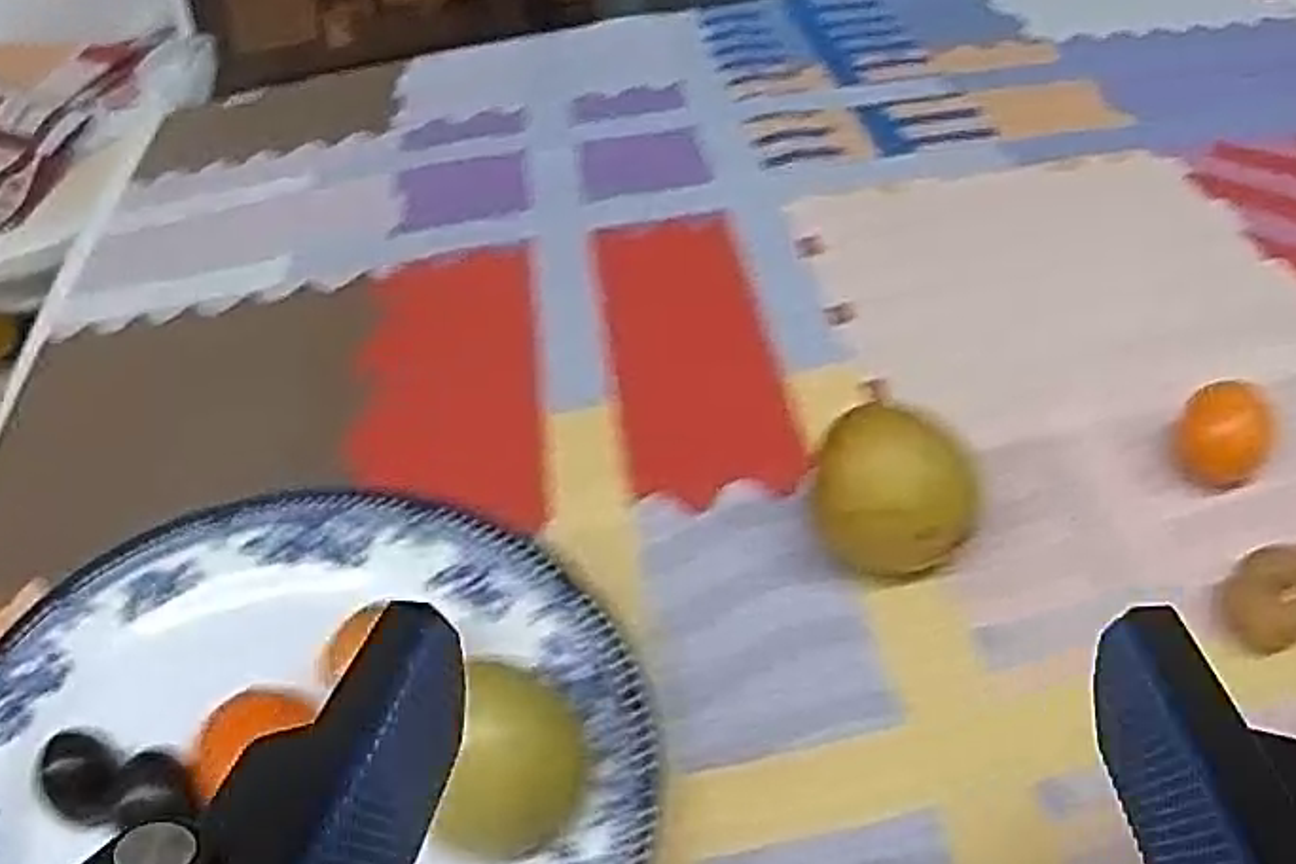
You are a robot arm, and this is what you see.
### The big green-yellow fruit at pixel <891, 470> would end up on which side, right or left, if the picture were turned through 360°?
Right.

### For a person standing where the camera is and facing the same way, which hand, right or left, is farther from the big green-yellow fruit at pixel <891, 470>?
Left.

